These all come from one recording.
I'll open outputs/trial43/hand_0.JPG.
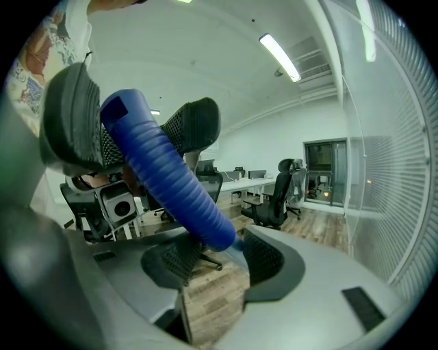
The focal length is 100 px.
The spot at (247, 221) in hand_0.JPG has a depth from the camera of 2.28 m.
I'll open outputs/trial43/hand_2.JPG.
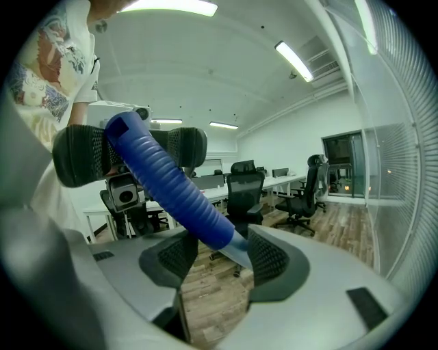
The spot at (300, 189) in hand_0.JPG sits 2.11 m from the camera.
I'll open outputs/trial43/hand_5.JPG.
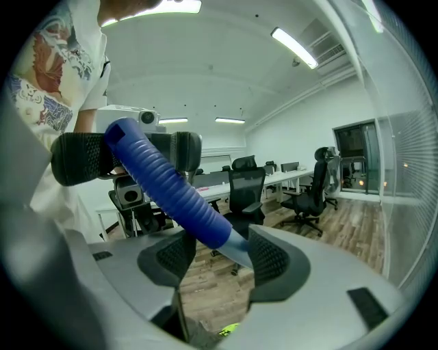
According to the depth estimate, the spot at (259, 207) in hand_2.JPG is 1.01 m from the camera.
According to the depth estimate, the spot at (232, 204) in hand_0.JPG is 3.53 m from the camera.
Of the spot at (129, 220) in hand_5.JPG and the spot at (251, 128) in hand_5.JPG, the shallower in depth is the spot at (129, 220) in hand_5.JPG.
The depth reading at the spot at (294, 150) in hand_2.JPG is 3.36 m.
